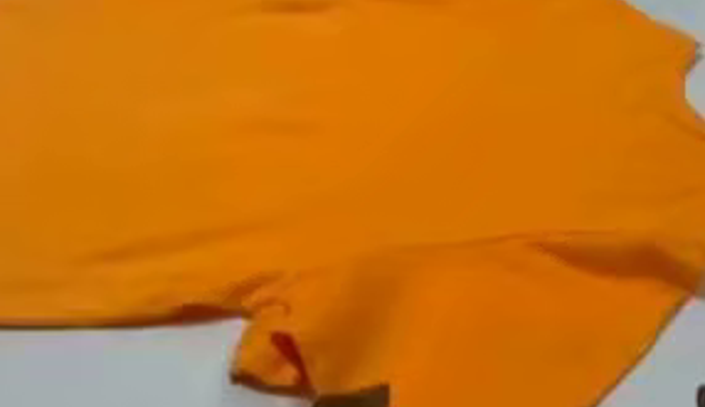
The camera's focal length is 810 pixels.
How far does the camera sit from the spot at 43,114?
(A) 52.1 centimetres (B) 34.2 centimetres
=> A
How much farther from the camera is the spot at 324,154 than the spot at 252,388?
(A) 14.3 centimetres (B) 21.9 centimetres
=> A
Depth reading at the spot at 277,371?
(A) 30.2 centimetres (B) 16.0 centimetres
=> A
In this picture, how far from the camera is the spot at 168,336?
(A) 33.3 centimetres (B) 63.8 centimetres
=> A
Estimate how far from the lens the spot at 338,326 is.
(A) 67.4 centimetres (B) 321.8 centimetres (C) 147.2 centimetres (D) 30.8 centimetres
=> D
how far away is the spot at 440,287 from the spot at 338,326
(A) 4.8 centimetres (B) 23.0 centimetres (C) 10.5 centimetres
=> A
